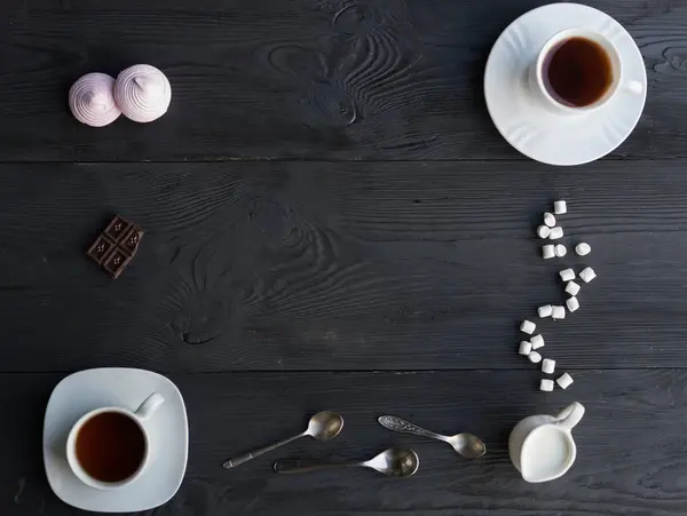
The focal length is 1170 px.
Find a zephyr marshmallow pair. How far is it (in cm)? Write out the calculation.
Pixel: (120, 96)
Opposite edges: (69, 103), (171, 89)
Span in the image = √((171 - 69)² + (103 - 89)²) = 103 px
Real span ≈ 9.3 cm
Depth = focal length × real span / span in the image = 1170 × 9.3 / 103 = 105.6 cm
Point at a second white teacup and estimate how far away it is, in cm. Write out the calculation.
Pixel: (579, 70)
Opposite edges: (529, 70), (640, 82)
Span in the image = √((640 - 529)² + (82 - 70)²) = 112 px
Real span ≈ 10.0 cm
Depth = focal length × real span / span in the image = 1170 × 10.0 / 112 = 104.5 cm
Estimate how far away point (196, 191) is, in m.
1.09
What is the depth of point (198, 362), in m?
1.09
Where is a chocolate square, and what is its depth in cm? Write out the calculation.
Pixel: (116, 245)
Opposite edges: (103, 268), (131, 222)
Span in the image = √((131 - 103)² + (268 - 222)²) = 54 px
Real span ≈ 4.9 cm
Depth = focal length × real span / span in the image = 1170 × 4.9 / 54 = 106.2 cm
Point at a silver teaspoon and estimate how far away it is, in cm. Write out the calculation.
Pixel: (377, 462)
Opposite edges: (274, 467), (419, 462)
Span in the image = √((419 - 274)² + (467 - 462)²) = 145 px
Real span ≈ 13.5 cm
Depth = focal length × real span / span in the image = 1170 × 13.5 / 145 = 108.9 cm
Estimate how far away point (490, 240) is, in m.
1.10
